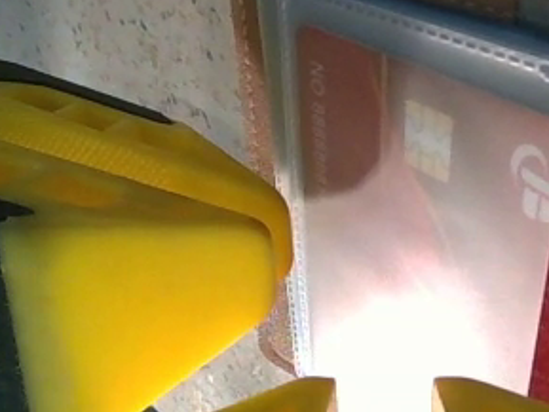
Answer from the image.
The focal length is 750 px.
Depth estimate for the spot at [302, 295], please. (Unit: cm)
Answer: 14.9 cm
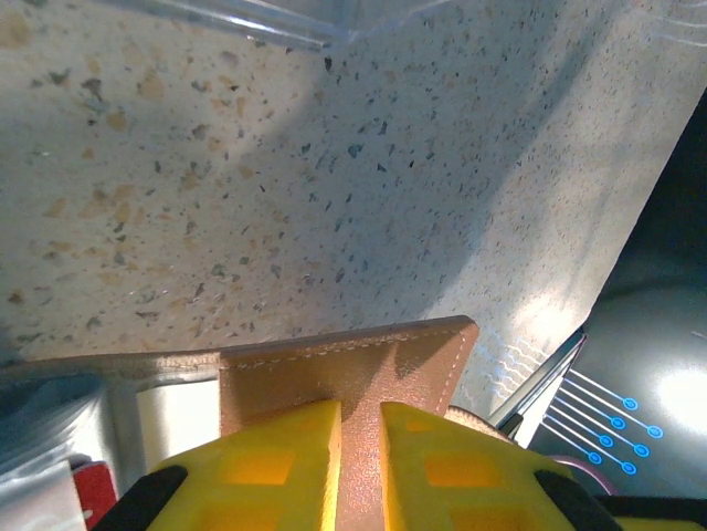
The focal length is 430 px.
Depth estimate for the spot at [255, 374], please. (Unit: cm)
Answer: 7.7 cm
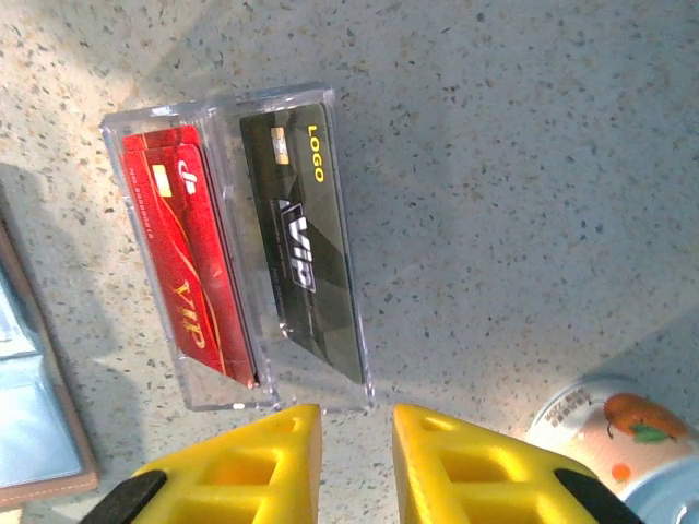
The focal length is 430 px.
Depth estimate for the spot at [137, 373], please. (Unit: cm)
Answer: 19.7 cm
